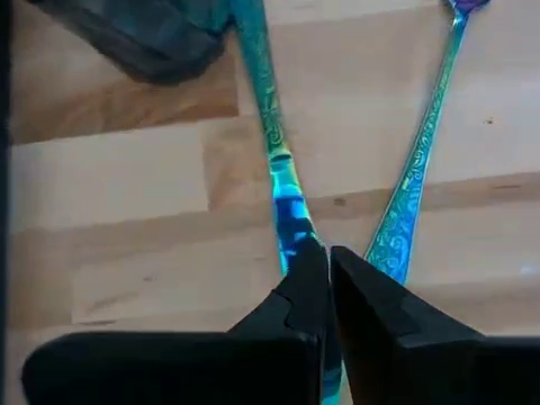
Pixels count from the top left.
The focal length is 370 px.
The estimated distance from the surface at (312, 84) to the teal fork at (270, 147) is 36 millimetres.
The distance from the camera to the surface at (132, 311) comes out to 164 millimetres.
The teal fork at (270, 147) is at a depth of 167 millimetres.
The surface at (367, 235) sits 156 millimetres from the camera.
